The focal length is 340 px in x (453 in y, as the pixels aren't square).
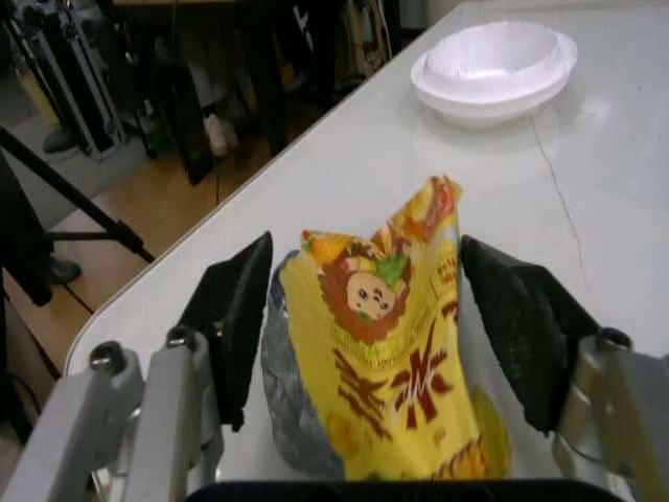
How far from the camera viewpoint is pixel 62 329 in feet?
4.529

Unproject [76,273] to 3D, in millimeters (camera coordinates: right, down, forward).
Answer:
(-1207, 70, 1583)

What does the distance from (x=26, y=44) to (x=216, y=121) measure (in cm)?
150.2

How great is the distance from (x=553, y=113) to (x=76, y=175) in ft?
9.351

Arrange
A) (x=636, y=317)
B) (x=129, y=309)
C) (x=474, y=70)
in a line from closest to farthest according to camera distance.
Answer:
(x=636, y=317)
(x=129, y=309)
(x=474, y=70)

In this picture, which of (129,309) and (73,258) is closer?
(129,309)

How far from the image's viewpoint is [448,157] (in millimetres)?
181

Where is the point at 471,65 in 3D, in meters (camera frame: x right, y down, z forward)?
(0.096, -0.097, 0.232)

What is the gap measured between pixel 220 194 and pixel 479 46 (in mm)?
1695

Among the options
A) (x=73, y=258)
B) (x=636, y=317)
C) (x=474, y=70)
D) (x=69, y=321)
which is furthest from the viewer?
(x=73, y=258)

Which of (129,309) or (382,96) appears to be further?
(382,96)

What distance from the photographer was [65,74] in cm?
212.6

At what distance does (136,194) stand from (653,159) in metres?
2.245

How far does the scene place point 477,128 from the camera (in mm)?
190

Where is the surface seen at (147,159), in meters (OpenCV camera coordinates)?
(-1.210, -0.464, 2.209)

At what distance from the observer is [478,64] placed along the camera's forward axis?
233 millimetres

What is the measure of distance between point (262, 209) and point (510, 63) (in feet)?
0.593

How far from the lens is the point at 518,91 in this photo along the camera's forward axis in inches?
7.13

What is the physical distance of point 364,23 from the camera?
1987 millimetres

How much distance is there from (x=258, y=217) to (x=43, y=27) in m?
2.624

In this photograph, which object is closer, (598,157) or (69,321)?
(598,157)

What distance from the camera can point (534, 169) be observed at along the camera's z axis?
0.529 feet

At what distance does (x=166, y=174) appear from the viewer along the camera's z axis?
2.037 m
